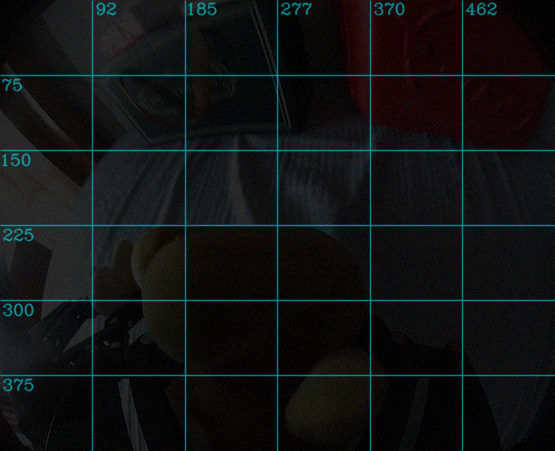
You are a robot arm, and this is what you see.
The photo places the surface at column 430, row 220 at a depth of 13.0 cm.
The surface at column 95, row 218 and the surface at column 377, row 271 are 34.5 cm apart.
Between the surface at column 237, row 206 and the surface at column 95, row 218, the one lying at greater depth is the surface at column 95, row 218.
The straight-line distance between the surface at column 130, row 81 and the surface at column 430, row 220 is 35.3 cm.
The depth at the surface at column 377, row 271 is 12.8 cm.
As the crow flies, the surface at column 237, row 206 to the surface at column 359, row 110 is 16.6 cm.
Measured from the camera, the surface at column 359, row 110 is 18.9 cm away.
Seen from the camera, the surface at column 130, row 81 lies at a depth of 16.8 cm.
